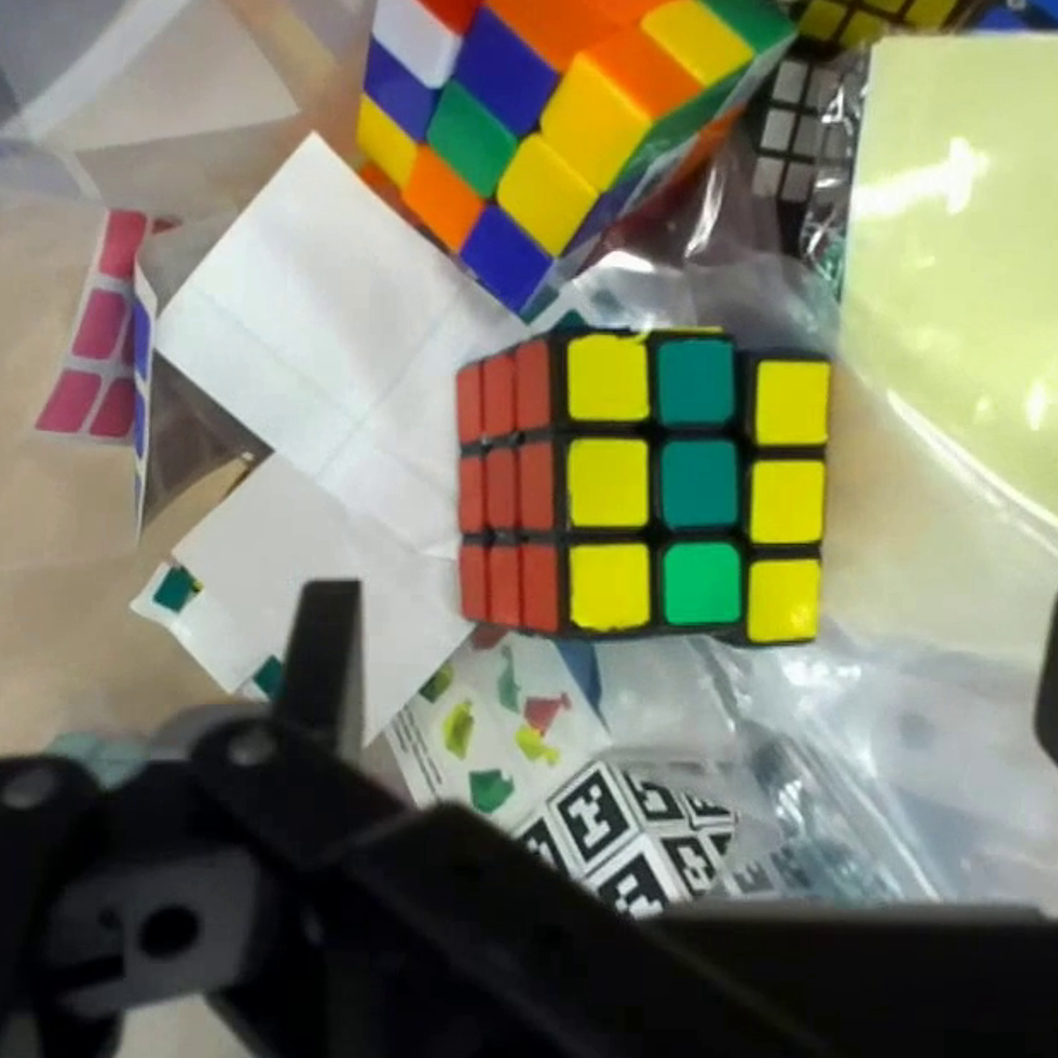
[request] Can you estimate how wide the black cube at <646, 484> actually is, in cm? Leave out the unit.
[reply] 7
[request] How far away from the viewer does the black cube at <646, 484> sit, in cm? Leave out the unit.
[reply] 23
